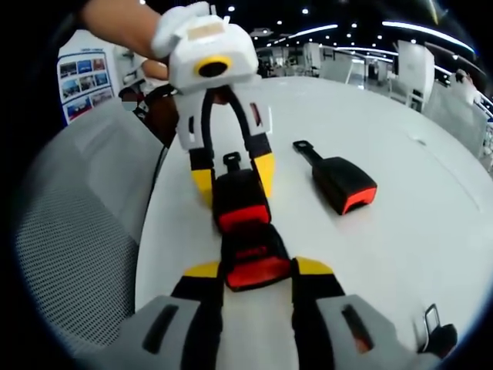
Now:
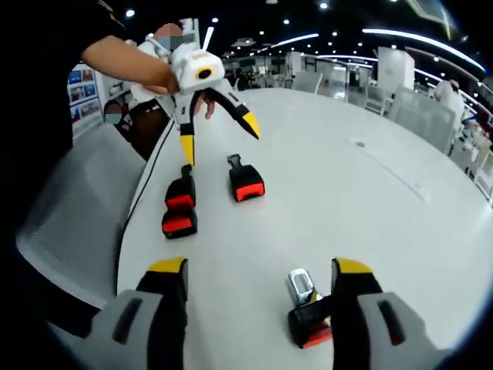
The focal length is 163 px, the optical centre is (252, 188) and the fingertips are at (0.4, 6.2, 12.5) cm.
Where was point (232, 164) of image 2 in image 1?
[310, 154]
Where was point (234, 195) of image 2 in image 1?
[334, 203]
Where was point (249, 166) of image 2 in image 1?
[339, 159]
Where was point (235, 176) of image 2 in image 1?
[332, 174]
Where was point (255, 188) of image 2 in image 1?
[367, 194]
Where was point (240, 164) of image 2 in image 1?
[319, 156]
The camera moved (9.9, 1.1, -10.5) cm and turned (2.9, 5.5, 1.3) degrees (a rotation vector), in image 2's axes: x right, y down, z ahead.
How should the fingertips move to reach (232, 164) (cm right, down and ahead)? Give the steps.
Same point in image 1: (310, 154)
Lens distortion: small
Corrected for the turn = (310, 154) rotated by (-2.9, -5.5, -1.3) degrees = (292, 162)
Shift in x = 292 - 232 = 60 px
Pixels from centre = 292 - 252 = 40 px
Depth = (focal length × move right - pixels from centre × move ahead) / shift = (163 × 9.9 - 40 × (-10.5)) / 60 = (1613.7 - (-420)) / 60 = 2033.7 / 60 = 33.9 cm
Right of the camera ≈ -4.3 cm
Down from the camera ≈ -5.1 cm
From the fingertips = (right, down, depth) - fingertips = (-4.3, -5.1, 33.9) - (0.4, 6.2, 12.5) = (-4.7, -11.3, 21.4) cm
If I closed now, would that point be between the fingertips? no
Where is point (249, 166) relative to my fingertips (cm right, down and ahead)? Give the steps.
Same point in image 1: (339, 159)
Lens distortion: too large to triangulate
Estimated depth ≈ 29.1 cm
Right of the camera ≈ -0.5 cm
Down from the camera ≈ -4.1 cm
From the fingertips = (right, down, depth) - fingertips = (-0.5, -4.1, 29.1) - (0.4, 6.2, 12.5) = (-0.9, -10.3, 16.6) cm
If I closed now, would that point be between the fingertips? no
